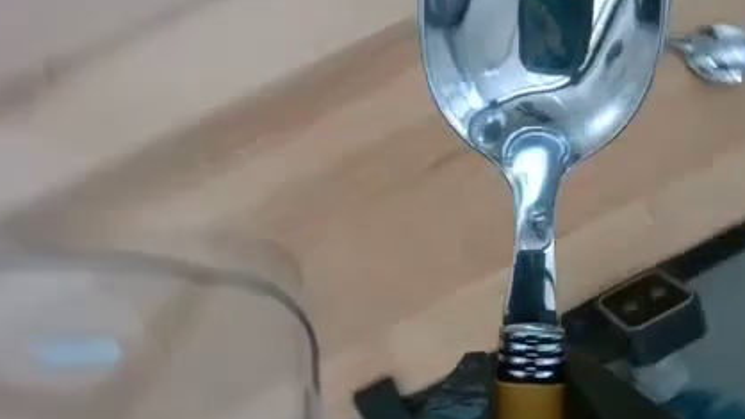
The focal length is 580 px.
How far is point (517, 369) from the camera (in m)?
0.093
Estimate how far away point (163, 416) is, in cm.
31.5
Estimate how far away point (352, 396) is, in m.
0.337
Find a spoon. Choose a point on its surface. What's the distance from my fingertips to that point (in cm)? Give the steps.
Where the fingertips would meet: pixel (514, 380), depth ≈ 11.0 cm
Spoon: pixel (719, 49), depth ≈ 31.4 cm
Ahead = object depth - fingertip depth = 31.4 - 11.0 = 20.4 cm
Right of the fingertips ≈ 13.1 cm
Down from the fingertips ≈ -14.5 cm
Straight-line distance = √(ahead² + right² + down²) = √(20.4² + 13.1² + (-14.5)²) = 28.2 cm
